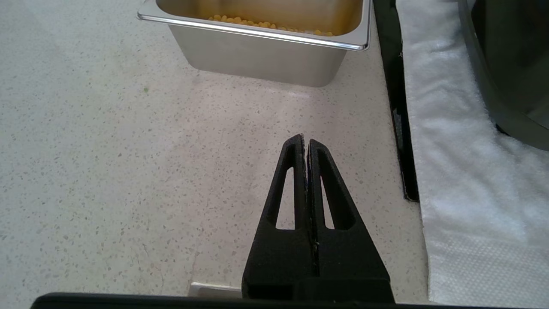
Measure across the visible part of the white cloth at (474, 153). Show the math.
Physical size ≈ 12.6 cm
Opposite edges: (414, 160), (533, 147)
Apparent size = √((533 − 414)² + (160 − 147)²) = 120 px
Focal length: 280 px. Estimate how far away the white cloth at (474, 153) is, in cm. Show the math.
Distance = focal length × physical size / apparent size = 280 × 12.6 / 120 = 29.4 cm
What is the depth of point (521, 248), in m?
0.245
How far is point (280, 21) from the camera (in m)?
0.350
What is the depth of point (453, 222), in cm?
25.6
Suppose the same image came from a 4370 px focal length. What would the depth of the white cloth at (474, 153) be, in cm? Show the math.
Distance = focal length × physical size / apparent size = 4370 × 12.6 / 120 = 458.9 cm
